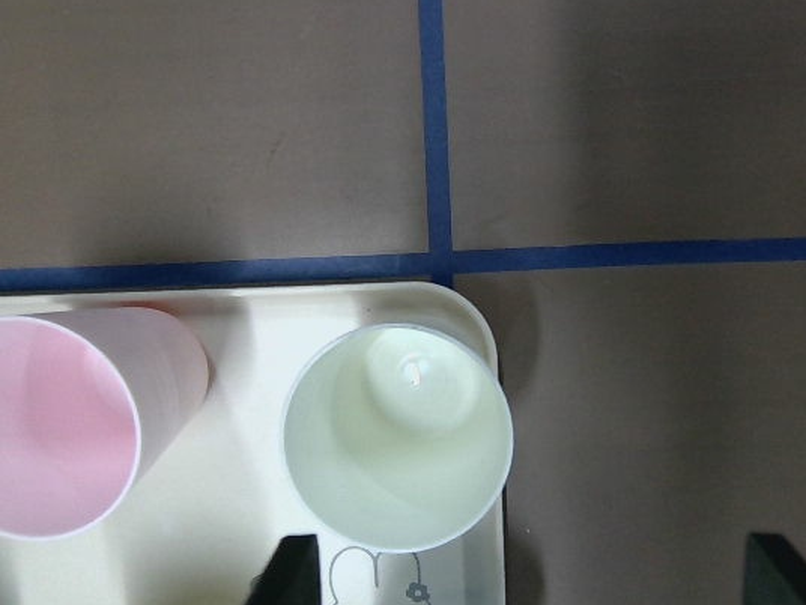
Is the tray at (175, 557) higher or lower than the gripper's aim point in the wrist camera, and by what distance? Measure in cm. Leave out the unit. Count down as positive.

8.0

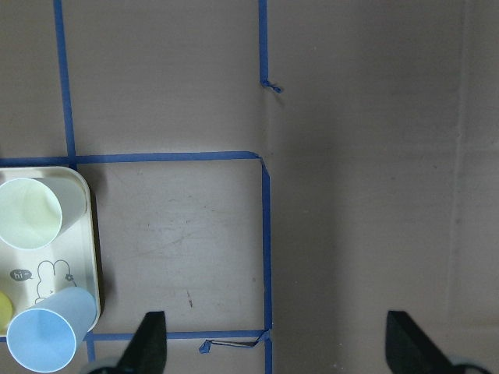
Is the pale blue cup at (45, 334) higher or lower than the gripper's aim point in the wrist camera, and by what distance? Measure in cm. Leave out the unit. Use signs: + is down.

15.3

